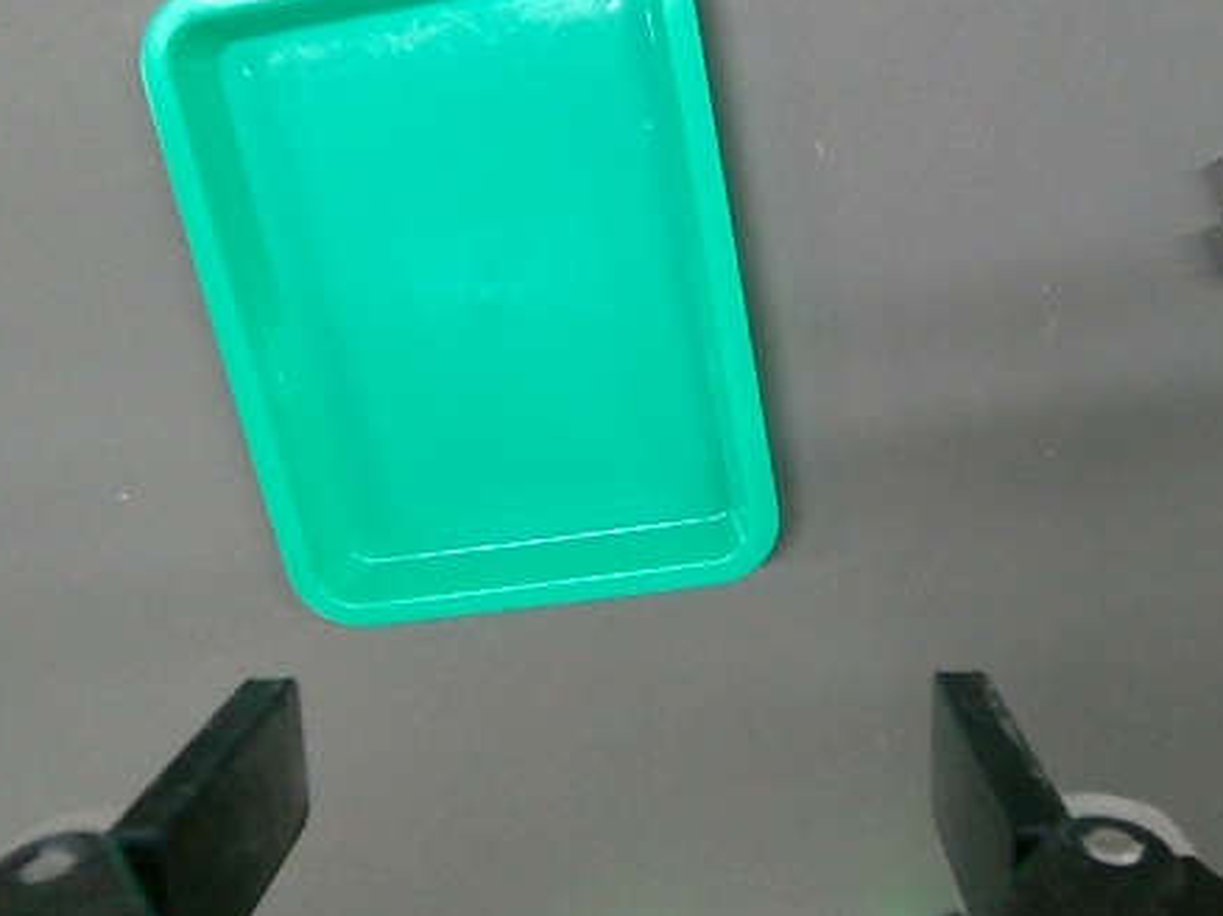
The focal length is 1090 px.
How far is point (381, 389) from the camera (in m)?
0.573
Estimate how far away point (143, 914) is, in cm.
9.4
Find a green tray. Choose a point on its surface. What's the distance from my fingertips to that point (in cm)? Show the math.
Where the fingertips would meet: pixel (621, 747), depth: about 16.4 cm
Green tray: pixel (442, 152), depth: about 53.7 cm
Ahead = object depth - fingertip depth = 53.7 - 16.4 = 37.3 cm
Right of the fingertips: about -11.2 cm
Down from the fingertips: about -15.5 cm
Total distance = sqrt(ahead^2 + right^2 + down^2) = sqrt(37.3^2 + (-11.2)^2 + (-15.5)^2) = 41.9 cm
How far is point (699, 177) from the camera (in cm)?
50.1
